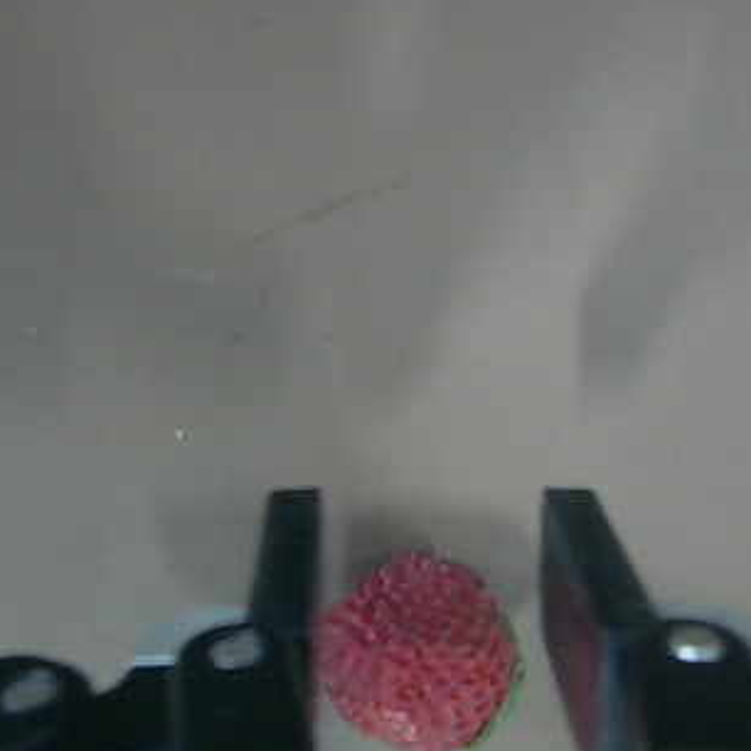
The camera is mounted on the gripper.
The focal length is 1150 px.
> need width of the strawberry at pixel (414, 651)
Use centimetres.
3.0 cm
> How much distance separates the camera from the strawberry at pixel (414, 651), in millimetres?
173 mm
